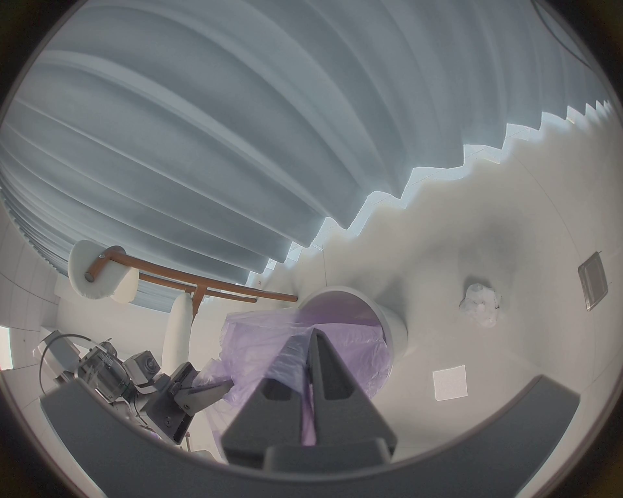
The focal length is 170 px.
<question>Pick the nearer of the spot at <363, 109> and the spot at <182, 319>.</question>
<answer>the spot at <363, 109></answer>
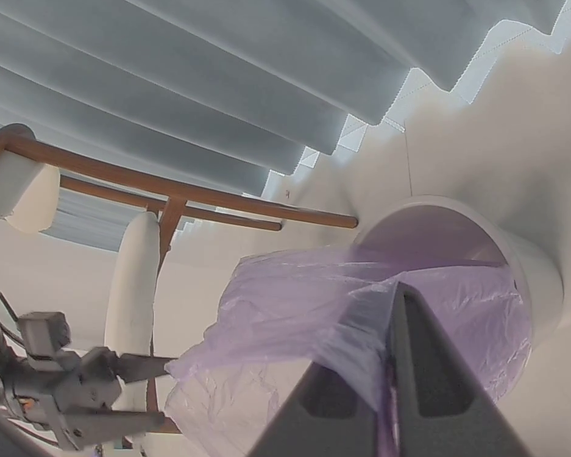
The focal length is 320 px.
<question>Pick the nearer of the spot at <173, 49> and the spot at <291, 91>.</question>
<answer>the spot at <173, 49></answer>
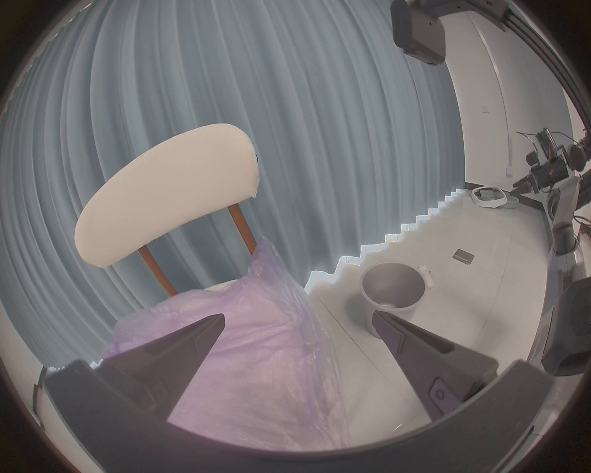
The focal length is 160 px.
<question>Pick the nearer of the spot at <286, 286> and the spot at <279, 362>.</question>
<answer>the spot at <279, 362></answer>
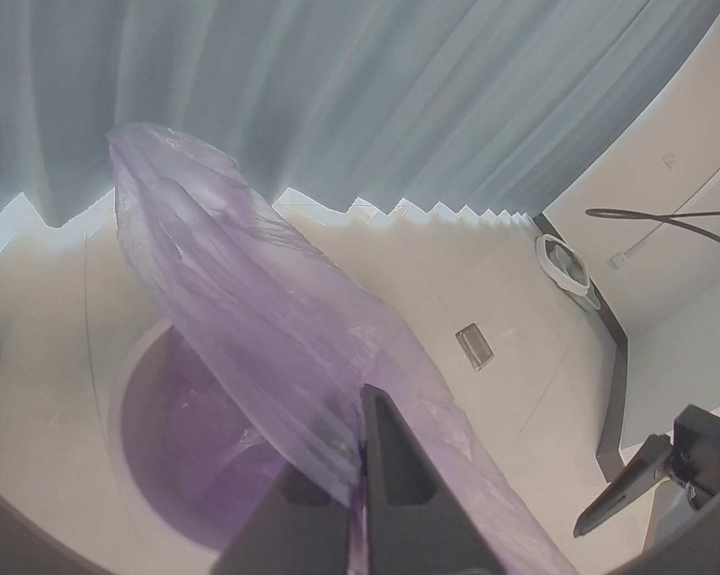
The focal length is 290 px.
<question>Pick the nearer of the spot at <353, 171> and the spot at <587, 417>.</question>
<answer>the spot at <353, 171></answer>
